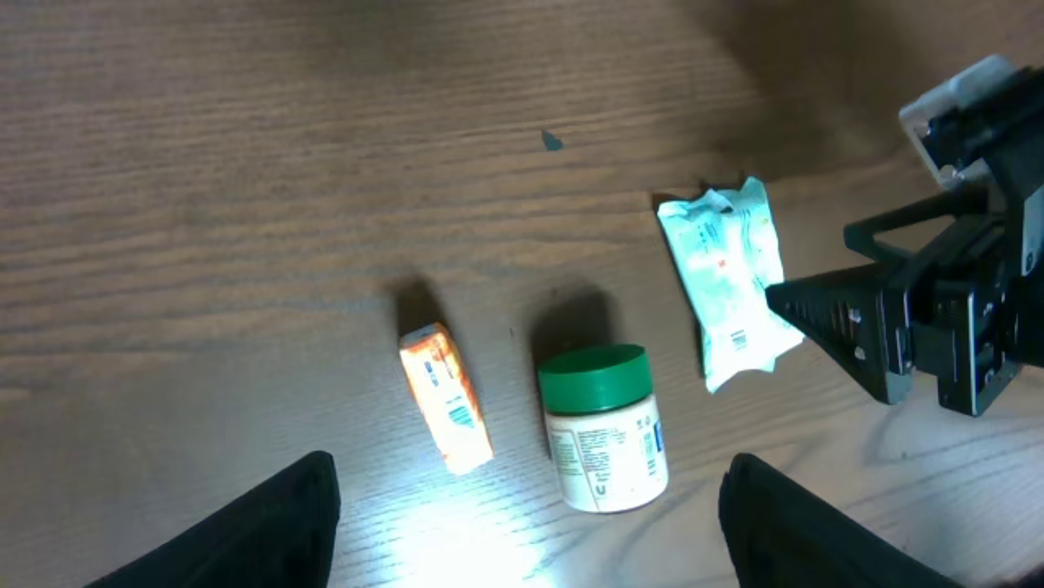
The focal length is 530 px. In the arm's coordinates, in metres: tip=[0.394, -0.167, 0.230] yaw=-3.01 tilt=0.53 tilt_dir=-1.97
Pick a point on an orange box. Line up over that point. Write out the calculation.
Orange box: pixel (441, 384)
Spot straight below the gripper: (421, 357)
Offset right in the image ≈ 0.011 m
Offset up in the image ≈ -0.015 m
Image right, in the arm's axes = (cos(yaw), sin(yaw)) = (cos(-3.01), sin(-3.01)) = (-0.991, -0.131)
Image up, in the arm's axes = (-sin(yaw), cos(yaw)) = (0.131, -0.991)
Move = offset right * image right + offset up * image up = 0.011 * (-0.991, -0.131) + (-0.015) * (0.131, -0.991) = (-0.013, 0.013) m
Target = tip + move = (0.394, -0.167) + (-0.013, 0.013) = (0.381, -0.154) m
Distance to move = sqrt((-0.013)^2 + 0.013^2) = 0.018 m
Lined up before moving (within 0.02 m)? 0.018 < 0.02, so yes
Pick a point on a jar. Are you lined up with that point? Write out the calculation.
Jar: pixel (596, 381)
Spot straight below the gripper: (421, 357)
Offset right in the image ≈ 0.093 m
Offset up in the image ≈ -0.014 m
Image right, in the arm's axes = (cos(yaw), sin(yaw)) = (cos(-3.01), sin(-3.01)) = (-0.991, -0.131)
Image up, in the arm's axes = (-sin(yaw), cos(yaw)) = (0.131, -0.991)
Move = offset right * image right + offset up * image up = 0.093 * (-0.991, -0.131) + (-0.014) * (0.131, -0.991) = (-0.094, 0.002) m
Target = tip + move = (0.394, -0.167) + (-0.094, 0.002) = (0.300, -0.165) m
Distance to move = sqrt((-0.094)^2 + 0.002^2) = 0.094 m
Lined up (within 0.02 m)? 0.094 >= 0.02, so no
